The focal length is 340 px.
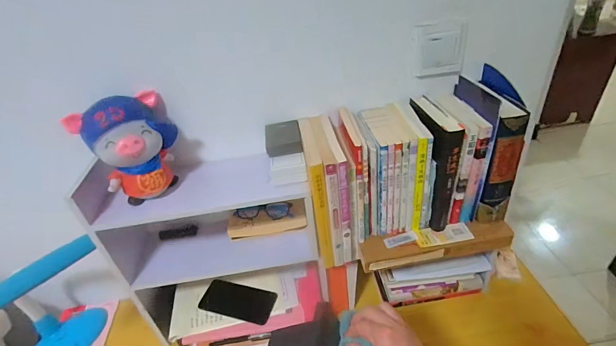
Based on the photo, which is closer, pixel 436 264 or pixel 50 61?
pixel 436 264

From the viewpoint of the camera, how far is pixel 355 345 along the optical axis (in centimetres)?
39.4

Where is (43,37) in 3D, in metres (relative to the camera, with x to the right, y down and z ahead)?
(-0.719, -0.368, 0.919)

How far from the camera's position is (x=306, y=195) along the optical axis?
0.590 metres

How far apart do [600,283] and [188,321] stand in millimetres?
1846

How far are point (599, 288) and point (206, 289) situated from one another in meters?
1.782

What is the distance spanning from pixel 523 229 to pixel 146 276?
6.505 ft

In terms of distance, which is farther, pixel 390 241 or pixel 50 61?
pixel 50 61

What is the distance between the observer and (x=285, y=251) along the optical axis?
0.708m

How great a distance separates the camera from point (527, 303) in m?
0.729

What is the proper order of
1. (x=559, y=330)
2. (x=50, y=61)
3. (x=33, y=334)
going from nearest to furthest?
(x=559, y=330), (x=33, y=334), (x=50, y=61)

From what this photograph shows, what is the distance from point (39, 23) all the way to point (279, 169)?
0.847 m

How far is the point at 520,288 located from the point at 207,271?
0.689 m

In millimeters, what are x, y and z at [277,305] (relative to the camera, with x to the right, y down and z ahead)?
(-64, 280, 713)

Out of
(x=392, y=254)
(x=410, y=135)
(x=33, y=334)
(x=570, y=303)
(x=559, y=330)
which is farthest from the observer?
(x=570, y=303)

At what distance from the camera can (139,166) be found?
564 mm

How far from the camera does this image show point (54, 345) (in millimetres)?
801

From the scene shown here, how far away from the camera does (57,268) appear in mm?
625

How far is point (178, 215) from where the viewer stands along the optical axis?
2.050ft

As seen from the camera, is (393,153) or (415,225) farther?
(415,225)

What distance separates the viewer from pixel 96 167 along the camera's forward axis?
590 mm

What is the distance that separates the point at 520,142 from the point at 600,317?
1438 millimetres

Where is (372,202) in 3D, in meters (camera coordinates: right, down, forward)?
(0.116, 0.053, 0.609)
